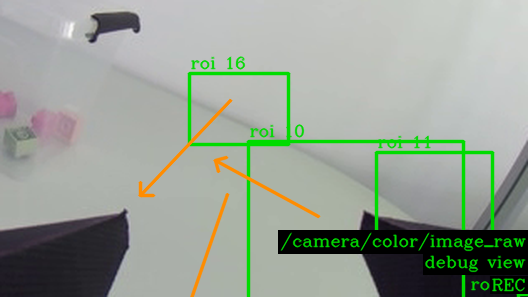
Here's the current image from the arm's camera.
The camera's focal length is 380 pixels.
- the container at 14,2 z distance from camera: 242 millimetres.
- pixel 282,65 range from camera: 776 millimetres.
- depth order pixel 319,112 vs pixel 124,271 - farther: Pixel 319,112.
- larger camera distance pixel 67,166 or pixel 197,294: Pixel 67,166.
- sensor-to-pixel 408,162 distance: 854 millimetres.
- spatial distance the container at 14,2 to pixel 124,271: 247 millimetres.
